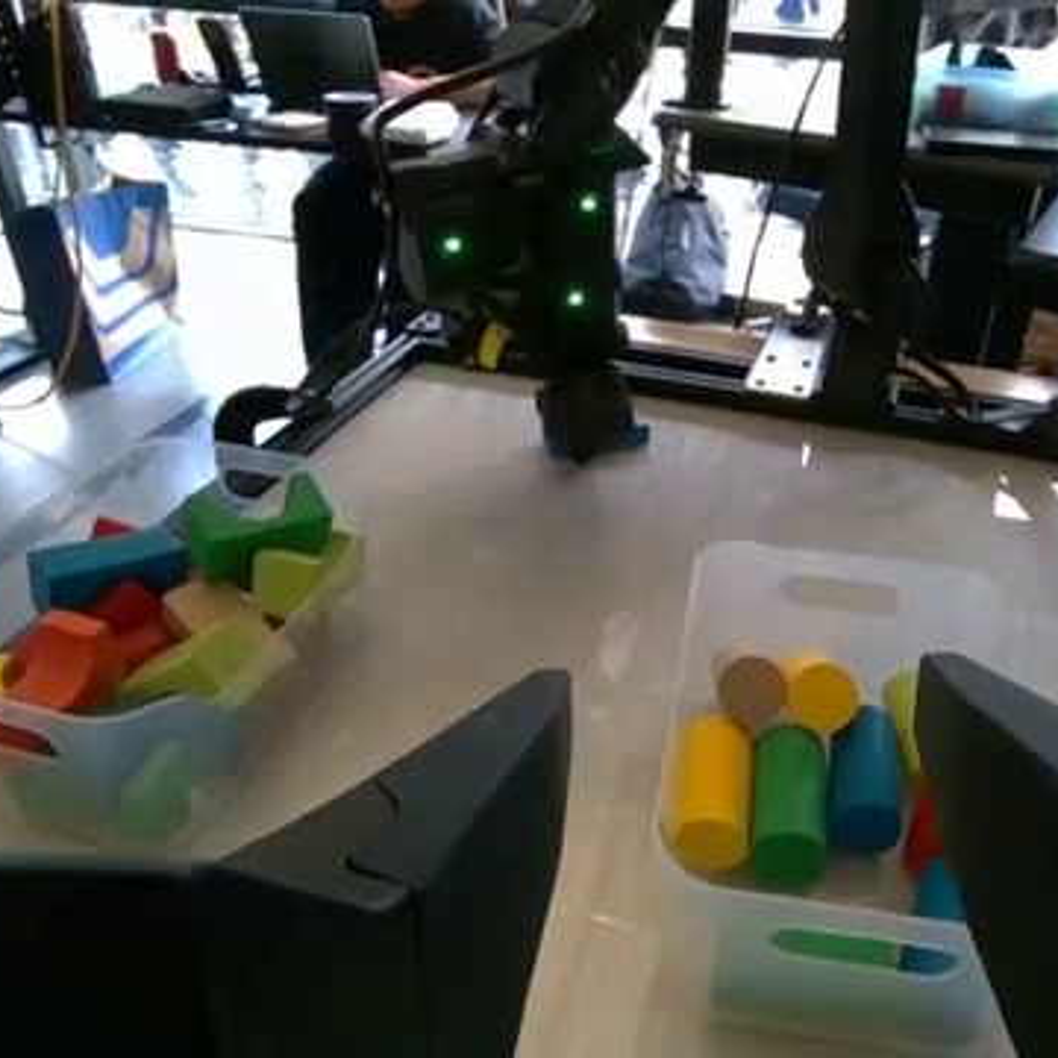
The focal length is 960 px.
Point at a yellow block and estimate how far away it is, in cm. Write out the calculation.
Location: (709, 809)
Endpoints: (673, 790), (749, 794)
Size in pixels = √((749 − 673)² + (794 − 790)²) = 76 px
Actual size ≈ 3.0 cm
Distance = focal length × actual size / size in pixels = 960 × 3.0 / 76 = 37.9 cm
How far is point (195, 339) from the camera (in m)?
3.058
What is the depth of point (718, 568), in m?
0.433
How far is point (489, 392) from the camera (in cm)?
76.0
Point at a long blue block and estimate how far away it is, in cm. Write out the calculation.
Location: (865, 750)
Endpoints: (864, 706), (864, 853)
Size in pixels = 853 − 706 = 147 px
Actual size ≈ 6.4 cm
Distance = focal length × actual size / size in pixels = 960 × 6.4 / 147 = 41.8 cm
